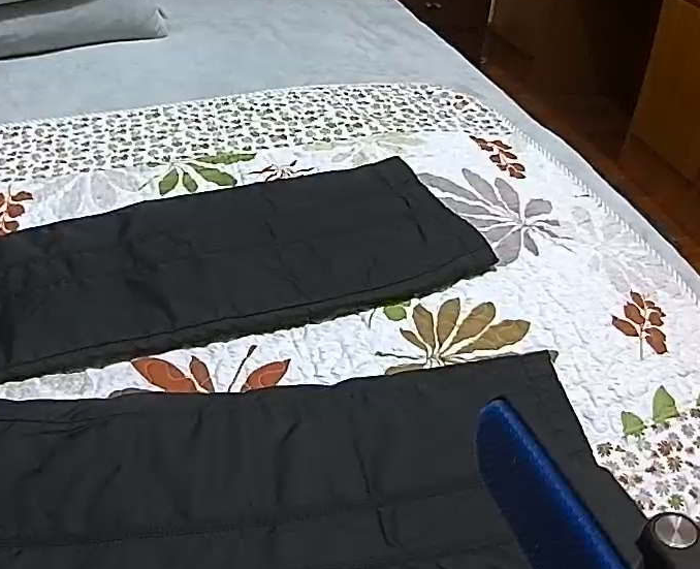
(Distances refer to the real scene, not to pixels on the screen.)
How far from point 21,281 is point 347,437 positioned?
0.325 metres

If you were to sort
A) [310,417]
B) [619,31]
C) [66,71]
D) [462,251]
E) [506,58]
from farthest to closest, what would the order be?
[506,58] → [619,31] → [66,71] → [462,251] → [310,417]

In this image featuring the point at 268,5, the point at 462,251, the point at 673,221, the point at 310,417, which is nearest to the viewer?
the point at 310,417

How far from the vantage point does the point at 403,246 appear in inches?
23.98

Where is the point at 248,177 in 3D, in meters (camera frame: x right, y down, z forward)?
(-0.114, -0.121, 0.705)

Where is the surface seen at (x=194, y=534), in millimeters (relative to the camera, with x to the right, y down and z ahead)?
(-90, 157, 365)

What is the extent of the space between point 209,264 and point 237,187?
0.443ft

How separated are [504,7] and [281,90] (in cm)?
169.7

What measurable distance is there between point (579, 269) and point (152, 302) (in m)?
0.407

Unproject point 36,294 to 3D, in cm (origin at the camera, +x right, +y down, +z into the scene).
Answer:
(-27.2, 1.3, 50.9)

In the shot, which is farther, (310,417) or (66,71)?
(66,71)

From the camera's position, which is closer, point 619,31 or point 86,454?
point 86,454

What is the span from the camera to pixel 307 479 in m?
0.406

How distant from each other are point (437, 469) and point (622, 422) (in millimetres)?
162

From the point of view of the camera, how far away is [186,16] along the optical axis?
1140 mm

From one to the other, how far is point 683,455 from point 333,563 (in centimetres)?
28.4

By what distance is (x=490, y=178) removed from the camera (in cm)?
73.6

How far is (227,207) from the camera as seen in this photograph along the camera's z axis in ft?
2.101

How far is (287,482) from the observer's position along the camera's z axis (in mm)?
403

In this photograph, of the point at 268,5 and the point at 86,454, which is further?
the point at 268,5

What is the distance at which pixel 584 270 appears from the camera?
608mm

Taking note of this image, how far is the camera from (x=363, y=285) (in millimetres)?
562

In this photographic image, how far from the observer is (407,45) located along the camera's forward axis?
1.116 m
